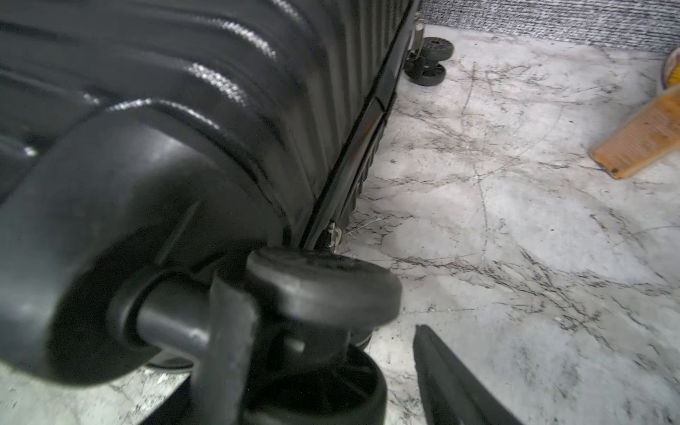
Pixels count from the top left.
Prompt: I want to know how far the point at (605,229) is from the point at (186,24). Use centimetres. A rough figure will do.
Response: The point at (186,24) lies at a distance from the point at (605,229) of about 38 centimetres.

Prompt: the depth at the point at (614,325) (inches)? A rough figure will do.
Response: The distance between the lens and the point at (614,325) is 8 inches.

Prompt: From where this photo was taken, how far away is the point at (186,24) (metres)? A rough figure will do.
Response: The point at (186,24) appears at a camera distance of 0.08 metres.

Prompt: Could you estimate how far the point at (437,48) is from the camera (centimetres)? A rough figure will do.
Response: Along the camera's viewing axis, the point at (437,48) is 33 centimetres out.

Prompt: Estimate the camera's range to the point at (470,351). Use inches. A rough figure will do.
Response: The distance from the camera to the point at (470,351) is 8 inches.

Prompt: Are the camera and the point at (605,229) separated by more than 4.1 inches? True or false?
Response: True.

